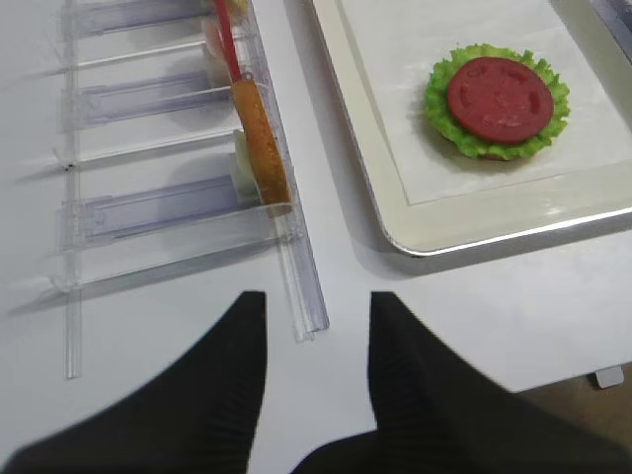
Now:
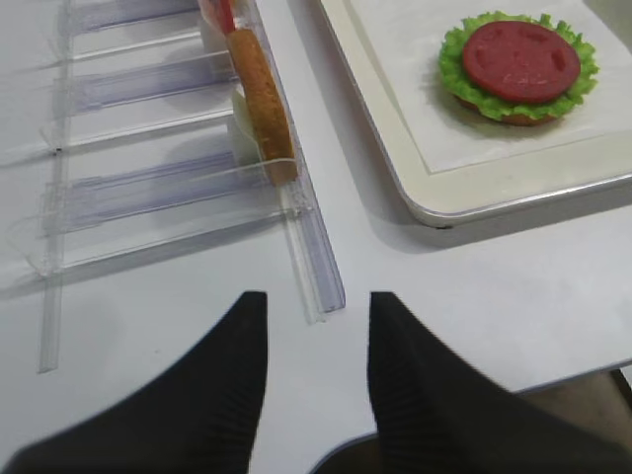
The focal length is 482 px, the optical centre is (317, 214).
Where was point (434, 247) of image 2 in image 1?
[408, 276]
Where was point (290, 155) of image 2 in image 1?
[286, 200]
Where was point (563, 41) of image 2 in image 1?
[541, 82]
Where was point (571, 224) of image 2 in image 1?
[528, 259]
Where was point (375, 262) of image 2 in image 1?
[357, 288]
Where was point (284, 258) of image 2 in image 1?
[278, 281]
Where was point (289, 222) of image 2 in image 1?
[283, 246]
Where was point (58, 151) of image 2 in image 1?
[70, 167]
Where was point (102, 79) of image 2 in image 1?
[107, 90]
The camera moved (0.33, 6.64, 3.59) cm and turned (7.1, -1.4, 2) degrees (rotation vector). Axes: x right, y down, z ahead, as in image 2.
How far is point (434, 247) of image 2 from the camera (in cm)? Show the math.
Same point in image 1: (408, 276)
Lens distortion: small
Without the rotation = (408, 276) rotated by (-7.1, 1.4, -2) degrees = (426, 335)
Shift in y = 335 - 247 = 88 px
Pixels from centre = 335 - 214 = 121 px
Depth = (focal length * move down - pixels from centre * move ahead) / shift = (482 * 6.64 - 121 * 3.59) / 88 = (3200.48 - 434.39) / 88 = 2766.09 / 88 = 31.4 cm
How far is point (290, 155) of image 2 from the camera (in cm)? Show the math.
Same point in image 1: (286, 200)
Lens distortion: small
Without the rotation = (286, 200) rotated by (-7.1, 1.4, -2) degrees = (298, 261)
Shift in y = 261 - 155 = 106 px
Pixels from centre = 261 - 214 = 47 px
Depth = (focal length * move down - pixels from centre * move ahead) / shift = (482 * 6.64 - 47 * 3.59) / 106 = (3200.48 - 168.73) / 106 = 3031.75 / 106 = 28.6 cm
